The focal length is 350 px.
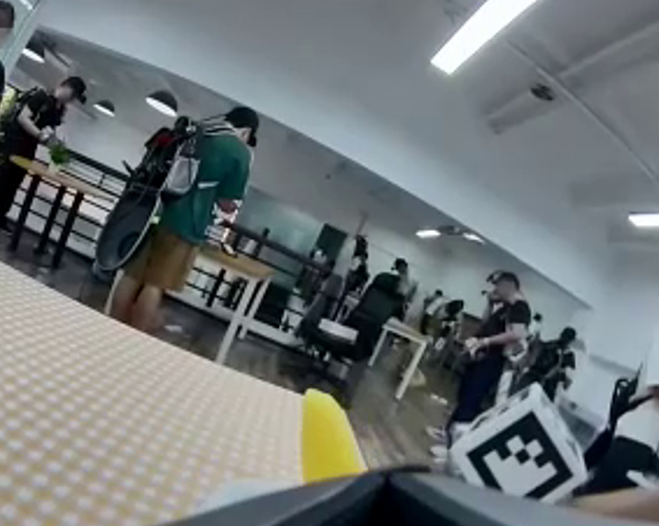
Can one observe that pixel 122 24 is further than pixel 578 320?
No

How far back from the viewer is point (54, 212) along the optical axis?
9.426 ft

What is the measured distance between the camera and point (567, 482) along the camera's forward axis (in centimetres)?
16.2

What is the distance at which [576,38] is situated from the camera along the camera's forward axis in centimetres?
224.1

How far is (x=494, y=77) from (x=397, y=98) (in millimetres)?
1059

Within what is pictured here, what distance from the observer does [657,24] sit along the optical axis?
1528 millimetres

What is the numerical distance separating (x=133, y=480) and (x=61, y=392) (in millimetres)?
144

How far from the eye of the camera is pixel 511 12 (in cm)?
166.9

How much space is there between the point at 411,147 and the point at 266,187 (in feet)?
9.044

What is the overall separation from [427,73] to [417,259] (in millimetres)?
2618

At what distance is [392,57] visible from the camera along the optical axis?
361.6cm

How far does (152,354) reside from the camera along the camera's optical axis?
0.530 m

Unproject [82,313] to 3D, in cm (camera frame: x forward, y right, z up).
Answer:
(54.5, -42.3, -7.7)

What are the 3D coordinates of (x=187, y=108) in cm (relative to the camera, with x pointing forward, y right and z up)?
(530.9, -226.6, 245.9)

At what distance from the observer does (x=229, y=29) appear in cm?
340.4

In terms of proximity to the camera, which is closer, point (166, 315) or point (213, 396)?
point (213, 396)

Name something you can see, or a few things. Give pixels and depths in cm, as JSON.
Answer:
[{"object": "marker cube", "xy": [520, 448], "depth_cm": 18.3}, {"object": "corn cob", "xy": [327, 438], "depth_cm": 25.4}]

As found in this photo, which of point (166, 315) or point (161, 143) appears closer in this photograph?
point (161, 143)
